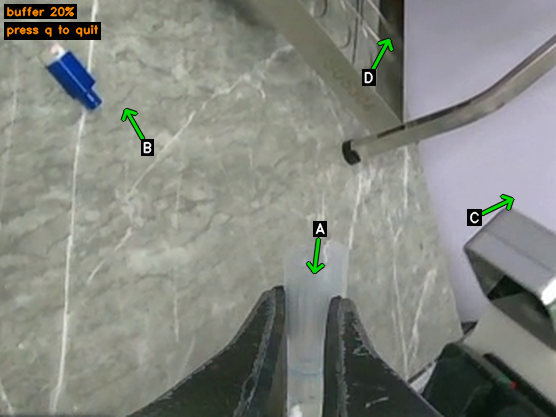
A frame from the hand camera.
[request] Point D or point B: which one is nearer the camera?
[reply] Point B is closest.
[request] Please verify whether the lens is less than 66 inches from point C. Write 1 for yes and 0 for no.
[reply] 1
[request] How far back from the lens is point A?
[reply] I'd estimate 5.6 inches.
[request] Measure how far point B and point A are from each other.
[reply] Just about 11.9 inches.
